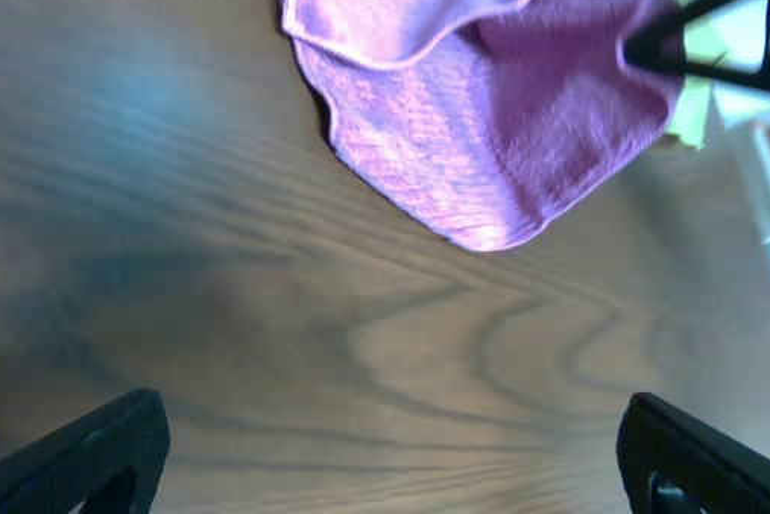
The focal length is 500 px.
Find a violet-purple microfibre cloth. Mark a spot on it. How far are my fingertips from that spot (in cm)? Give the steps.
Where the fingertips would meet: pixel (382, 416), depth ≈ 9.5 cm
Violet-purple microfibre cloth: pixel (491, 102), depth ≈ 32.7 cm
Ahead = object depth − fingertip depth = 32.7 − 9.5 = 23.2 cm
Right of the fingertips ≈ 7.0 cm
Down from the fingertips ≈ -12.6 cm
Total distance = √(ahead² + right² + down²) = √(23.2² + 7.0² + (-12.6)²) = 27.3 cm
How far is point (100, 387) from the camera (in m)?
0.16
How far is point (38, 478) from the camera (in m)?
0.06
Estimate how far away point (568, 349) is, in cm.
34.4
